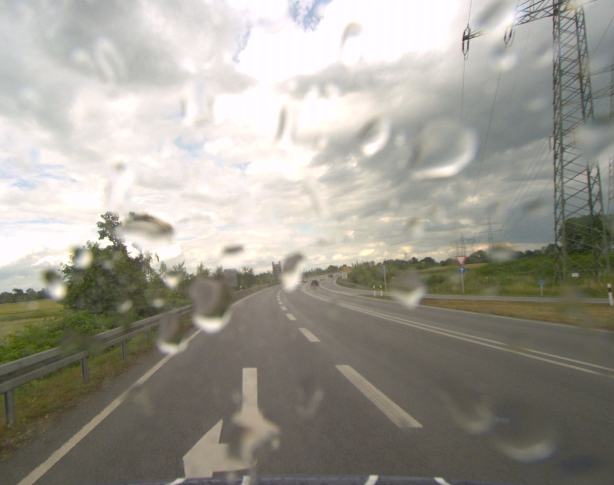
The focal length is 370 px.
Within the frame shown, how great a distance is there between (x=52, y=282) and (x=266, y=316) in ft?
37.9

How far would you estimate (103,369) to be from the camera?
6945 millimetres

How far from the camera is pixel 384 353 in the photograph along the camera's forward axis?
8.70 m

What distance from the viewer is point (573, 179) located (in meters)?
39.2

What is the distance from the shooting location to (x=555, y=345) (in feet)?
32.0

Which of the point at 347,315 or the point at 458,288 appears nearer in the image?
the point at 347,315

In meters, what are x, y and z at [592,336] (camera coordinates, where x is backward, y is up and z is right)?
(-11.22, -2.62, 7.47)

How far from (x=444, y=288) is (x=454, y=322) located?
31.5 m

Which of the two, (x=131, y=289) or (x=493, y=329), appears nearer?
(x=493, y=329)

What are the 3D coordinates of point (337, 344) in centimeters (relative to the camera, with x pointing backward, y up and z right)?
(-1001, -274, 72)

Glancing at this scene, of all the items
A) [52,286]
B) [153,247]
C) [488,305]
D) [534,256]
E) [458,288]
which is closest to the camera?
[52,286]

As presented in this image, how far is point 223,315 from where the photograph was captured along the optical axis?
18.9 metres

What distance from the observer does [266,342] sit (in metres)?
10.6

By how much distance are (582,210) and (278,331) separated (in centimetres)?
3400

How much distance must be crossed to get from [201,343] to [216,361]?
265cm

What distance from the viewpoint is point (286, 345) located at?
32.5ft

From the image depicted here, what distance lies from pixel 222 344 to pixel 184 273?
30.3 meters

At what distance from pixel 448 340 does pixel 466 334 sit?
1291 mm

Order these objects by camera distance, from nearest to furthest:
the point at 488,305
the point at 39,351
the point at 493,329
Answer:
the point at 39,351 < the point at 493,329 < the point at 488,305

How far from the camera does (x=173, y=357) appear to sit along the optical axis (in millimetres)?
8002

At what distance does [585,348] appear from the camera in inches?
372

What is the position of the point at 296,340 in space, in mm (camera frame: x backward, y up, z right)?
(-10636, -2839, -393)

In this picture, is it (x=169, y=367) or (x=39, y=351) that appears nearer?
(x=169, y=367)
